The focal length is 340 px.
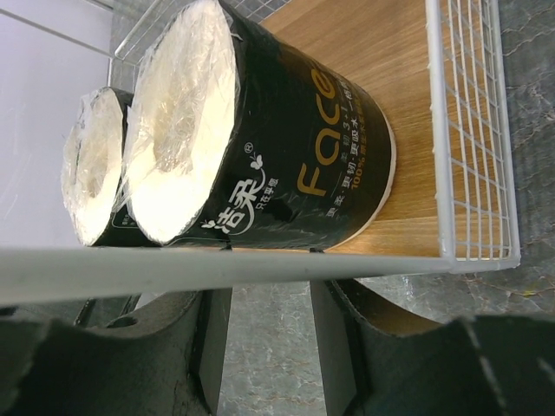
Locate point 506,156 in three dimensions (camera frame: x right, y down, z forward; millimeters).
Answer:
(103, -23, 150)

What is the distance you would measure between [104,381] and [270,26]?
0.921 feet

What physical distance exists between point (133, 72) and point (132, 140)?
41.3cm

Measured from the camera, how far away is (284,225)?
14.2 cm

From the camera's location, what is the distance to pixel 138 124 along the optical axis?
17.1 centimetres

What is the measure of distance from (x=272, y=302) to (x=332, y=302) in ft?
0.563

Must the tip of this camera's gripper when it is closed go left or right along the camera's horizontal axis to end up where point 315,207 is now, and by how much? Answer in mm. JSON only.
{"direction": "right", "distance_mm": 18}

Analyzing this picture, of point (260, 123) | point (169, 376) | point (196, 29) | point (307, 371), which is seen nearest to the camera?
point (169, 376)

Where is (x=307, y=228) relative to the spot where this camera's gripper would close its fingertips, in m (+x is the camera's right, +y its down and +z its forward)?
(0.016, -0.012, 0.003)

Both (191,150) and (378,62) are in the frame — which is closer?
(191,150)

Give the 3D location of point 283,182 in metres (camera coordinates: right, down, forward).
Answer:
(0.003, -0.010, 0.125)

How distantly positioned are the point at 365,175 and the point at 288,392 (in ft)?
0.551

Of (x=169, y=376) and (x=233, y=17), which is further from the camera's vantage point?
(x=233, y=17)

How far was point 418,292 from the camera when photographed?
0.582 ft

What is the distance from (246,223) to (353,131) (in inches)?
2.42

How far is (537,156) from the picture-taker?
0.479 ft

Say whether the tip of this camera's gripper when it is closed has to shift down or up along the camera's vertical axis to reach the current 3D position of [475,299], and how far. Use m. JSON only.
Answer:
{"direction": "down", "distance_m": 0.022}

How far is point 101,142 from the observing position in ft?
0.682

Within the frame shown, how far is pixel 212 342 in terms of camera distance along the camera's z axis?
3.80 inches

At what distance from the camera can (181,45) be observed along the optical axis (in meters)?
0.143

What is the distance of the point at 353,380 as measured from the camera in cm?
6.9

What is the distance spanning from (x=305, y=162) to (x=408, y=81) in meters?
0.094

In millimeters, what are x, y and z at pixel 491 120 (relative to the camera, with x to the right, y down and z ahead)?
(98, -40, 153)

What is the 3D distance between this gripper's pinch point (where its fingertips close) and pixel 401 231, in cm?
7.3

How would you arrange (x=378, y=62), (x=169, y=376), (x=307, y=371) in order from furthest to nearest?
(x=307, y=371) > (x=378, y=62) > (x=169, y=376)

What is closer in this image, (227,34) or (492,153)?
(227,34)

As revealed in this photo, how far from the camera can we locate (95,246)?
0.204 meters
